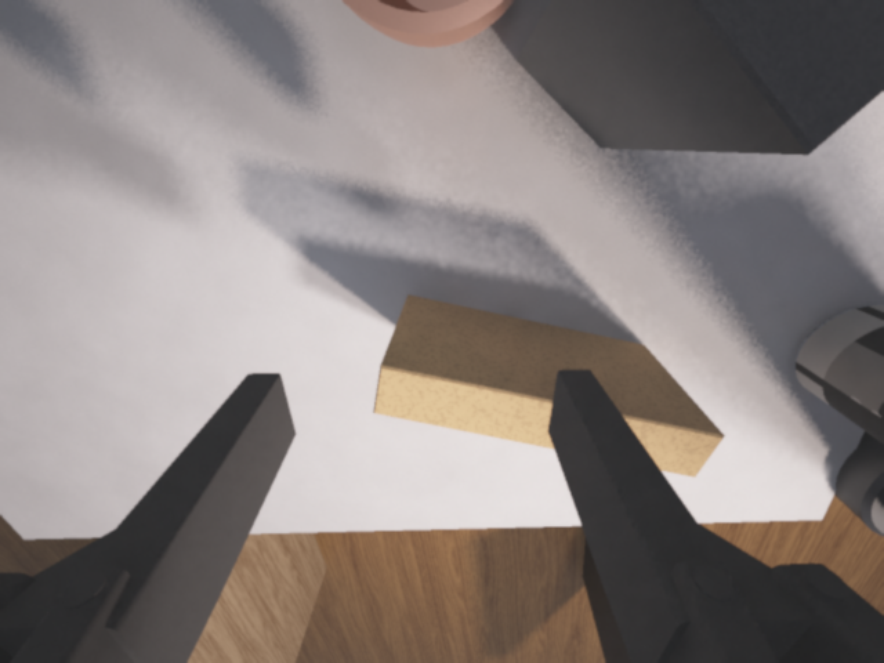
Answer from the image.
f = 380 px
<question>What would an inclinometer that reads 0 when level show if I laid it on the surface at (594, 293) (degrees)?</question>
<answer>0 degrees.</answer>
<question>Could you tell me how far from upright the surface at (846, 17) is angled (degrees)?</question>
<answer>90 degrees.</answer>
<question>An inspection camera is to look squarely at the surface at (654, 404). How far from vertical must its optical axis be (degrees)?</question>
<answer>90 degrees.</answer>
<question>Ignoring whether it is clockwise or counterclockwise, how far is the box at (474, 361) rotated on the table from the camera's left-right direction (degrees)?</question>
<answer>12 degrees.</answer>
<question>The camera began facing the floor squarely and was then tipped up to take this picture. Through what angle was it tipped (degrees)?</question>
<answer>27 degrees.</answer>
